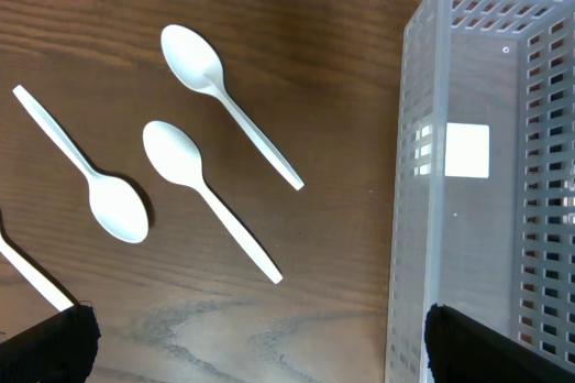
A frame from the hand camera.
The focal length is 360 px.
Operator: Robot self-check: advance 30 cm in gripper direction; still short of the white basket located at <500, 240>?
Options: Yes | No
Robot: No
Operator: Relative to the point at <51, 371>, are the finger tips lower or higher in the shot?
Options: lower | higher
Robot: higher
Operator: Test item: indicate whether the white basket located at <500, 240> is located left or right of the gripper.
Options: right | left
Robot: right
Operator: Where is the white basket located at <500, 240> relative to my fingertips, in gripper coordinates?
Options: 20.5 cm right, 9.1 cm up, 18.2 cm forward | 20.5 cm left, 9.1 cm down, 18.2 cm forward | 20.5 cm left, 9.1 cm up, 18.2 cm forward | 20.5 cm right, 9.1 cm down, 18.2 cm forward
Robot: 20.5 cm right, 9.1 cm down, 18.2 cm forward
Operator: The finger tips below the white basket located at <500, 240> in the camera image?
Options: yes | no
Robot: yes
